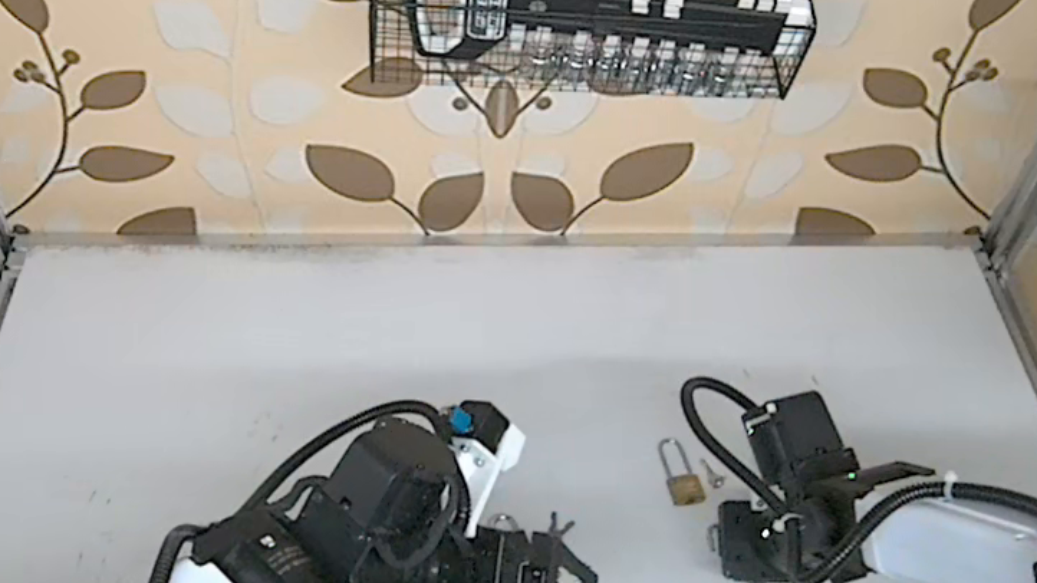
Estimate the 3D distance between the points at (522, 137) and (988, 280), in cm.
55.7
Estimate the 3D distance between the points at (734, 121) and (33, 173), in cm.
78.6
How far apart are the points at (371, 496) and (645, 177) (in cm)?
70.9
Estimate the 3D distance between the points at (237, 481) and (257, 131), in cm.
55.2
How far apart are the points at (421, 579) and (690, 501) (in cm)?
42.8
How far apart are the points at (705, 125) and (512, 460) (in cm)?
57.7
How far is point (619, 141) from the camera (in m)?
1.160
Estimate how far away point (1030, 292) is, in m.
1.248
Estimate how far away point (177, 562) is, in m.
0.559
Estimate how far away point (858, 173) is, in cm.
119.6
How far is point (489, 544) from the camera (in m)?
0.688
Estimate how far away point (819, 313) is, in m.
1.145
